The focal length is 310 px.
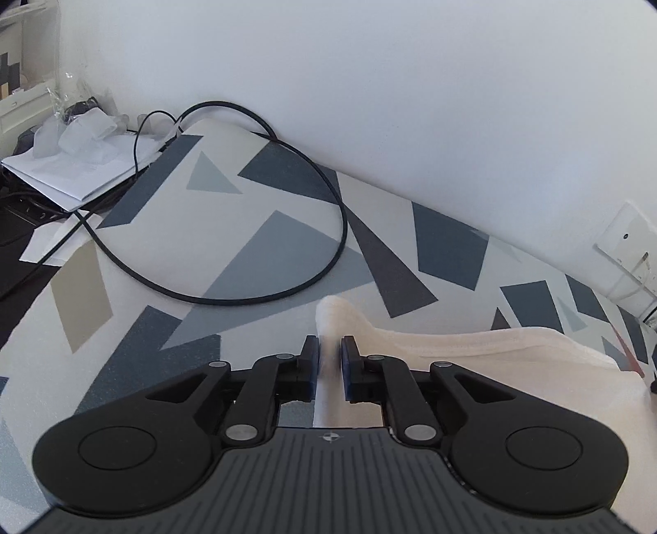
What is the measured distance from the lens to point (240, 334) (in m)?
0.184

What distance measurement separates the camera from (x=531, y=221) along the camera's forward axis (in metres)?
0.338

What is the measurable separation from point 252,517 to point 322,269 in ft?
0.676

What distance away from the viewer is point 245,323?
0.191m

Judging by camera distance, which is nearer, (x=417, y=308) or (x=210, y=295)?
(x=210, y=295)

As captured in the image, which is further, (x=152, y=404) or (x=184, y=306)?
(x=184, y=306)

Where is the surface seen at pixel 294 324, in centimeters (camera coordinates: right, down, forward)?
(-2.4, 3.6, 19.9)

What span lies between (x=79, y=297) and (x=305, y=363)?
6.91 inches

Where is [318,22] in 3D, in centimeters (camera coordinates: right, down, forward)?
(-1.2, -25.5, 23.9)

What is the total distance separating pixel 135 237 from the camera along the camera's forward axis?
208mm

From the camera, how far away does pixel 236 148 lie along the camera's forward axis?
0.999ft

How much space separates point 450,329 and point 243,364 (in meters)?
0.160

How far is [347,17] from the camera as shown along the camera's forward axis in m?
0.230

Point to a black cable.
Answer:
[344, 222]

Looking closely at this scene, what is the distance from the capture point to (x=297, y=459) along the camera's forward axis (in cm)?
5.3

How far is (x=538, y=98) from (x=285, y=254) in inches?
12.47

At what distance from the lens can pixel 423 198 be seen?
35.4 centimetres

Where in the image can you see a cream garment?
(472,349)

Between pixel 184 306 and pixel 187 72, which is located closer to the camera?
pixel 184 306
